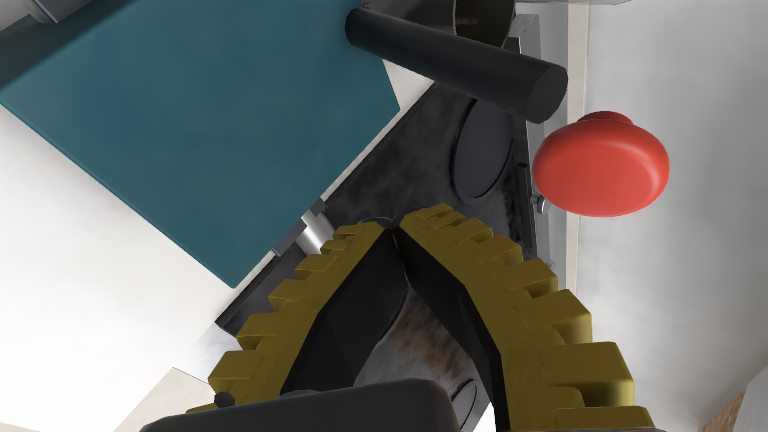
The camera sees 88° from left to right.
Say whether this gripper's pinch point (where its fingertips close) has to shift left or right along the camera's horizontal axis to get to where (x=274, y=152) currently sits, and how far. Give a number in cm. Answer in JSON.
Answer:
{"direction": "left", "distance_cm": 6.8}

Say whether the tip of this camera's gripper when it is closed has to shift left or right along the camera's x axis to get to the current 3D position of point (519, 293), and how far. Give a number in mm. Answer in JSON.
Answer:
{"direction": "right", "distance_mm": 23}

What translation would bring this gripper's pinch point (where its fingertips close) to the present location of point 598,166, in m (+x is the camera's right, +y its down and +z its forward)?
(0.053, -0.026, -0.032)

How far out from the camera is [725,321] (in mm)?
1343

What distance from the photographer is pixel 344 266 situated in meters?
0.116

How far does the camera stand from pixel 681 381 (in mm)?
1824

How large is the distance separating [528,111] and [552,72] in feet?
0.050

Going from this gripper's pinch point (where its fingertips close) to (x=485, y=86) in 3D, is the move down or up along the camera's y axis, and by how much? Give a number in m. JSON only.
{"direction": "up", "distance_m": 0.063}

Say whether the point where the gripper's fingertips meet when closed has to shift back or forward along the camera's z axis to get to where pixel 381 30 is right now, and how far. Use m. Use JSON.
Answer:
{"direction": "forward", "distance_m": 0.064}

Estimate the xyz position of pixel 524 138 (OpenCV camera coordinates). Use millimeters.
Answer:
(262, -145, 741)

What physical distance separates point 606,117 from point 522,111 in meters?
0.033

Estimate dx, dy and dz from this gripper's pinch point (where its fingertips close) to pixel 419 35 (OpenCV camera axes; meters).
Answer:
(0.010, -0.097, 0.044)

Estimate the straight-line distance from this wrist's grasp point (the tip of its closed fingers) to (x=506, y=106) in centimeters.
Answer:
6.9

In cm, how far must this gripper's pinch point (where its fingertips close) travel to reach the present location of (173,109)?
12.3

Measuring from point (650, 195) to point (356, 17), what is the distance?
180 millimetres

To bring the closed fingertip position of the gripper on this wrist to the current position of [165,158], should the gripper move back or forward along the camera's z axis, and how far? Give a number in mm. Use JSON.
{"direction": "forward", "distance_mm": 41}

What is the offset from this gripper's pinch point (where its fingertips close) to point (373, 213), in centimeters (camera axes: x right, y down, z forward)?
(-2.0, -1.6, 38.7)

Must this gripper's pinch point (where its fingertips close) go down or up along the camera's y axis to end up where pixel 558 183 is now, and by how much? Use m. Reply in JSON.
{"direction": "up", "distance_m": 0.022}

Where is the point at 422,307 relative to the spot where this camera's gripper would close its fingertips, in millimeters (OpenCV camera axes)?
(64, 154, 579)

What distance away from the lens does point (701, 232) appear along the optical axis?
1130 mm
